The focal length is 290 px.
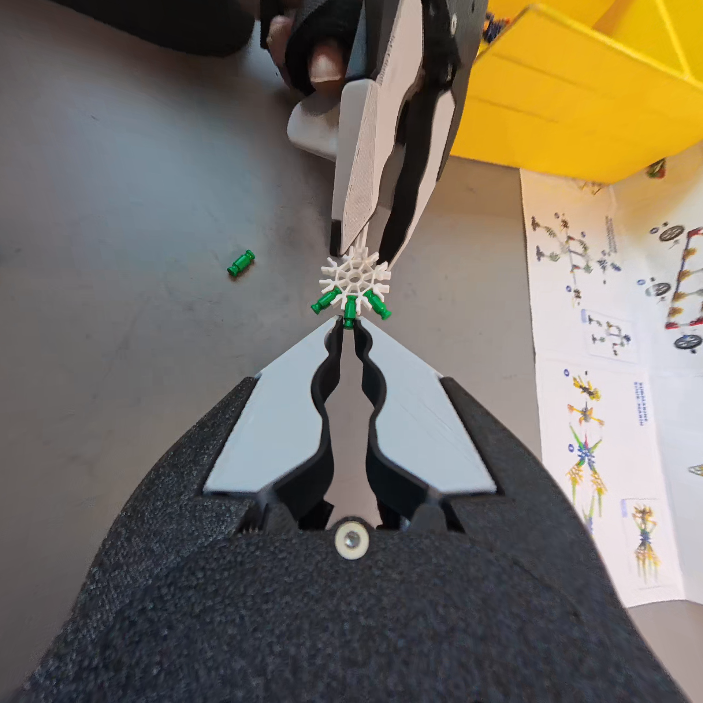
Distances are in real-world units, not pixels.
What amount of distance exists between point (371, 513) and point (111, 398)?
14.7cm

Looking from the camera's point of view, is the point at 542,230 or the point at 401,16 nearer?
the point at 401,16

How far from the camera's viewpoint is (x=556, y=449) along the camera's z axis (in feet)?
0.764

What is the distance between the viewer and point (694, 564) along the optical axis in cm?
24.4

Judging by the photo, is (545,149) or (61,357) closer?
(61,357)

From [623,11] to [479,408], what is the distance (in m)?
0.519

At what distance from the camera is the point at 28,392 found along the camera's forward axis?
129mm

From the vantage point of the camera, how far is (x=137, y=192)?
16.2 centimetres

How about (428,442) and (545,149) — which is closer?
(428,442)

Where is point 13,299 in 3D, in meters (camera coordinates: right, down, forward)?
(-0.153, -0.024, 0.134)

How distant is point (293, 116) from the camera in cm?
14.7

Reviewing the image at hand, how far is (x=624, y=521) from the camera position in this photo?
242 mm

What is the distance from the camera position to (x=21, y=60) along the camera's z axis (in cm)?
15.5

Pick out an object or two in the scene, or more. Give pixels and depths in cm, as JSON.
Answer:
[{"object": "loose green rod", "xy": [241, 263], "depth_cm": 16.8}, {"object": "instruction sheet", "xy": [608, 380], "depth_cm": 27.0}, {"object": "yellow bin", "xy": [570, 95], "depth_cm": 20.8}, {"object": "white snowflake-shaped connector", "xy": [354, 279], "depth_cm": 15.7}]

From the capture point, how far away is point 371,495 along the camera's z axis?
0.174 m

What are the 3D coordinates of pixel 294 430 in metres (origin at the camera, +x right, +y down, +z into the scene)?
(-0.015, 0.021, 0.077)

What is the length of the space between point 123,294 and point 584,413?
13.43 inches

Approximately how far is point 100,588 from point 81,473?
11.3 centimetres
